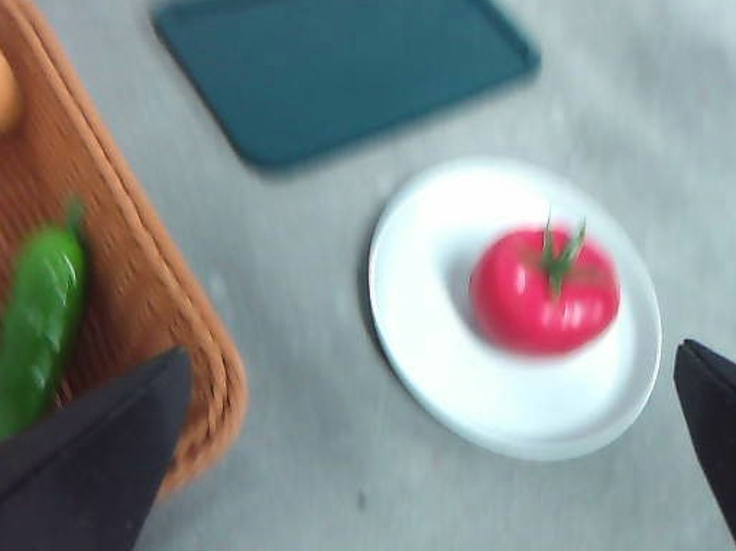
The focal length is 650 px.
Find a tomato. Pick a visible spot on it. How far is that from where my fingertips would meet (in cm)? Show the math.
Where the fingertips would meet: pixel (441, 362), depth ≈ 12.3 cm
Tomato: pixel (545, 294), depth ≈ 35.9 cm
Forward = object depth − fingertip depth = 35.9 − 12.3 = 23.6 cm
Right of the fingertips ≈ 5.9 cm
Down from the fingertips ≈ 1.9 cm
Straight-line distance = √(forward² + right² + down²) = √(23.6² + 5.9² + 1.9²) = 24.4 cm
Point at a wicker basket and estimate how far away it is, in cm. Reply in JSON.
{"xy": [146, 305], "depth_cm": 30.8}
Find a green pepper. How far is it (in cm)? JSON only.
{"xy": [44, 305], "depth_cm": 30.0}
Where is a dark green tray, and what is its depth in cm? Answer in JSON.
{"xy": [311, 62], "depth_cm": 48.6}
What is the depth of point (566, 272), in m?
0.368
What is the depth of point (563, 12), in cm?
61.9
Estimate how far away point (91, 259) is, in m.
0.332
